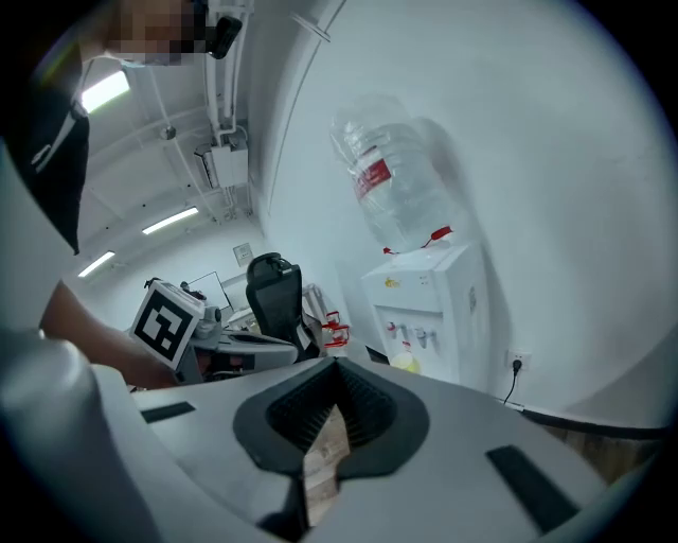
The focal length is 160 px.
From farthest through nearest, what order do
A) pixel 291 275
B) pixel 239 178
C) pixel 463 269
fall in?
pixel 239 178
pixel 291 275
pixel 463 269

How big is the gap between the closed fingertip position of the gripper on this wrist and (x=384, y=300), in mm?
368

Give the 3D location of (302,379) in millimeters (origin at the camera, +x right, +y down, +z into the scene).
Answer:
(-20, 57, 77)

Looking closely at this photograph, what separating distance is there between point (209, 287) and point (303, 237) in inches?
132.08

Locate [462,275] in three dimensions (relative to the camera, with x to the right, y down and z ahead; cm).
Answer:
(27.3, 0.1, 30.3)

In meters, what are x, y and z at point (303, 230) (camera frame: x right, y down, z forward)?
(-0.334, -0.414, 1.452)

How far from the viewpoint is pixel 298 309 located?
0.99 m

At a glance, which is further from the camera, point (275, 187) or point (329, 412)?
point (275, 187)

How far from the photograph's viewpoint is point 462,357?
31.7 centimetres

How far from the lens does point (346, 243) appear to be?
0.95m

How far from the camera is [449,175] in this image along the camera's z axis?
14.38 inches

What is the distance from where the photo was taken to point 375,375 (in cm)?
7.9

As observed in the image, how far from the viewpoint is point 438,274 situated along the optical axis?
27.7 centimetres

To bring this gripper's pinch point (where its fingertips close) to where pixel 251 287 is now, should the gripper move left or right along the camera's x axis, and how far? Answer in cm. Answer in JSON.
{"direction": "left", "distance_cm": 36.8}

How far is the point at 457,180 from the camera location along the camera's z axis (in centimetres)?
35.3

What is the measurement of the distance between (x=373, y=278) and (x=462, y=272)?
22.4 cm

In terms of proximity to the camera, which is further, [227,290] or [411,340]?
[227,290]

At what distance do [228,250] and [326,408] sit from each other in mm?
4392

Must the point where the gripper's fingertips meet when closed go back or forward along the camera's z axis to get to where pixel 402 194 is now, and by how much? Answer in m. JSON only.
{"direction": "forward", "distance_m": 0.231}

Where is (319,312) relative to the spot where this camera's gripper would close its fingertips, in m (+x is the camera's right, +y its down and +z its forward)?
(-0.215, 0.372, 1.660)

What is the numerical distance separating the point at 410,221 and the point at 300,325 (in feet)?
2.72

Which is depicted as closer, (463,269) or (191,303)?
(191,303)

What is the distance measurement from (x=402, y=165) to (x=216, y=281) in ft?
14.16

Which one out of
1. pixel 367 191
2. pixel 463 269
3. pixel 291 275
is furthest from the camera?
pixel 291 275

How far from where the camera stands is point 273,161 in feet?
4.55

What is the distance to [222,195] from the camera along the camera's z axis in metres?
2.61

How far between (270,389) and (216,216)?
169.63 inches
